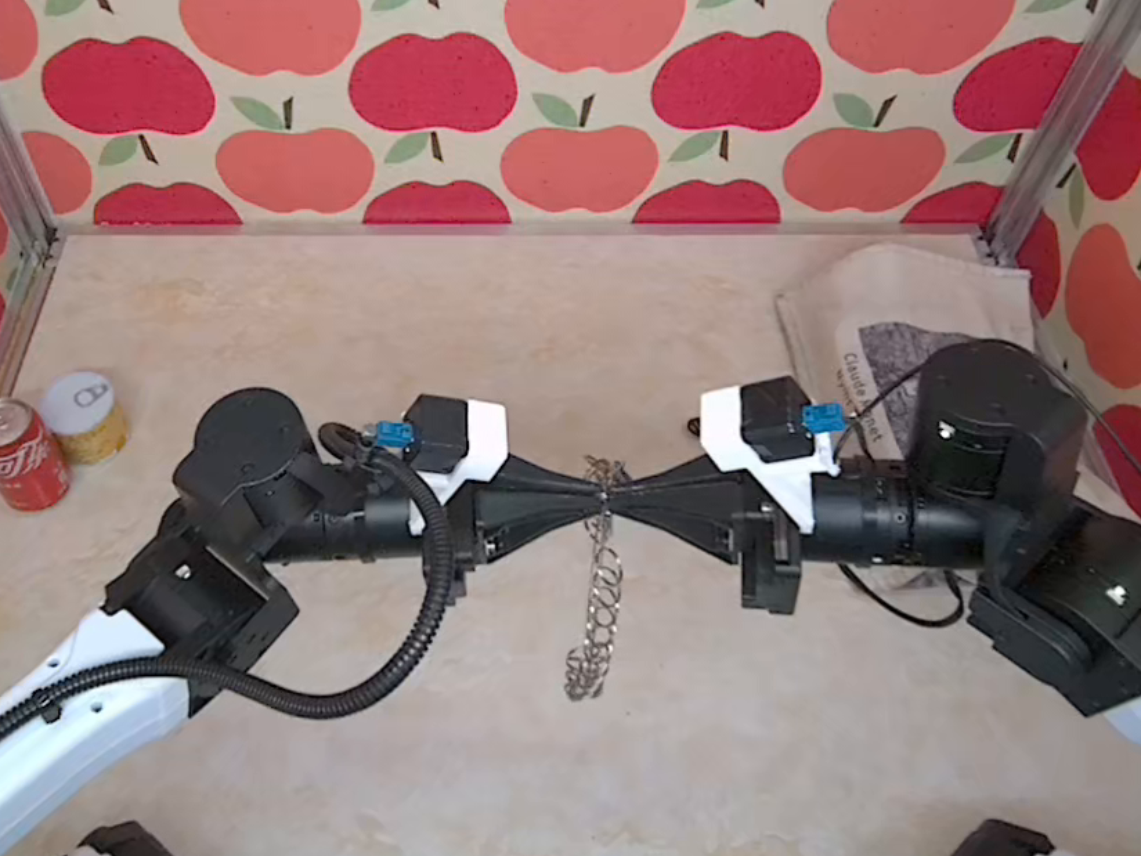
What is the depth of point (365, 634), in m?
0.91
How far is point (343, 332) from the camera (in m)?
1.15
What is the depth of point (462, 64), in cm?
111.4
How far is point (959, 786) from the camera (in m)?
0.83
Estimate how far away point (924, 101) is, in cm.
114.7
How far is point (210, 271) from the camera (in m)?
1.21
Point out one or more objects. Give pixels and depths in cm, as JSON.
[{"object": "red soda can", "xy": [26, 462], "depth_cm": 93.1}, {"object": "yellow can white lid", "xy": [82, 408], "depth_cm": 101.2}]
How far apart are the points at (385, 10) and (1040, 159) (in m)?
0.76
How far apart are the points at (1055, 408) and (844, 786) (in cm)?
50.6
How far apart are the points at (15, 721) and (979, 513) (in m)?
0.48
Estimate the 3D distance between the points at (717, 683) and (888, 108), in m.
0.67
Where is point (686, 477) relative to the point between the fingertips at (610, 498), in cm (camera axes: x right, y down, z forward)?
3.7, -1.6, -2.7
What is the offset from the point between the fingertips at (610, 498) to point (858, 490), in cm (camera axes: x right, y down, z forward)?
12.0, -1.4, -5.4
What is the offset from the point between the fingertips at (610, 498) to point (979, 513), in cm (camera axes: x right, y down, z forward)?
17.5, -0.4, -7.0
